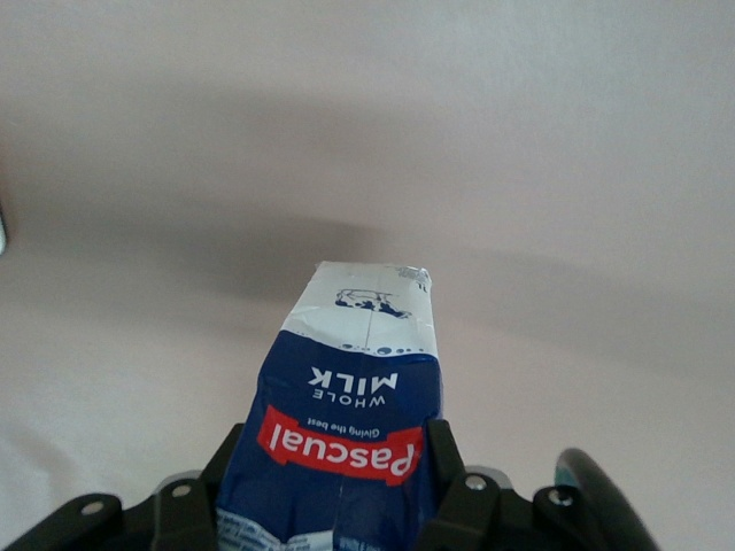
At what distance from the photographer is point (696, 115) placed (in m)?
0.361

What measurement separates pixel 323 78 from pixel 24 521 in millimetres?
796

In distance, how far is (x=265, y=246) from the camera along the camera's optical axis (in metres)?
0.446

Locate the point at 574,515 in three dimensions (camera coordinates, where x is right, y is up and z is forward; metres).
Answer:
(0.045, -0.053, 0.097)

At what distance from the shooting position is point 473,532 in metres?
0.089

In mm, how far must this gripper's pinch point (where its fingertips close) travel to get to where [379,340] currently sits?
40

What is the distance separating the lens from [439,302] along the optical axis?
45.4 cm

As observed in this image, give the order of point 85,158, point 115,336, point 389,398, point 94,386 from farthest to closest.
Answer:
point 94,386, point 115,336, point 85,158, point 389,398

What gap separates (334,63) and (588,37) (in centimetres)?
20.3

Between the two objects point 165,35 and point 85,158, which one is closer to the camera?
point 165,35

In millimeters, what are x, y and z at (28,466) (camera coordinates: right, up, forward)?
(-485, -269, 625)

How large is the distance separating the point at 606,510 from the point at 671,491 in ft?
1.886

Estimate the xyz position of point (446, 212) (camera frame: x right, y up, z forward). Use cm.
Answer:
(7.1, 6.0, 41.5)

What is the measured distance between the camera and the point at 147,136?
41.1 centimetres

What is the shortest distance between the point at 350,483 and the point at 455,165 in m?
0.326

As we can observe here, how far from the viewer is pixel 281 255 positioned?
1.472 feet

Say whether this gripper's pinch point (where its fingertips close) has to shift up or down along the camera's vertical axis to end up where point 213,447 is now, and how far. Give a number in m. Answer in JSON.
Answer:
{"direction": "down", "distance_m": 0.160}

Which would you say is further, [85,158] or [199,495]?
[85,158]

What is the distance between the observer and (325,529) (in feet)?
0.376

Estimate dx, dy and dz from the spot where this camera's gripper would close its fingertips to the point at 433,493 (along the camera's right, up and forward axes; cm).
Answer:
(2.9, -0.2, -3.7)

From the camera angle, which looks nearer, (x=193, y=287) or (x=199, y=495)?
(x=199, y=495)

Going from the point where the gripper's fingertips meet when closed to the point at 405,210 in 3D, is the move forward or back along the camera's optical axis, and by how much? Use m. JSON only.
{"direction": "forward", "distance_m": 0.254}

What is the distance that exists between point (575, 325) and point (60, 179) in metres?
0.538

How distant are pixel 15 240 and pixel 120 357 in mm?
167

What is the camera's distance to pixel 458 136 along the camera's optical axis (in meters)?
0.386

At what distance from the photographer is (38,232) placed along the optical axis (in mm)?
464

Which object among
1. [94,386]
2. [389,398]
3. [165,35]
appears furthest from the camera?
[94,386]
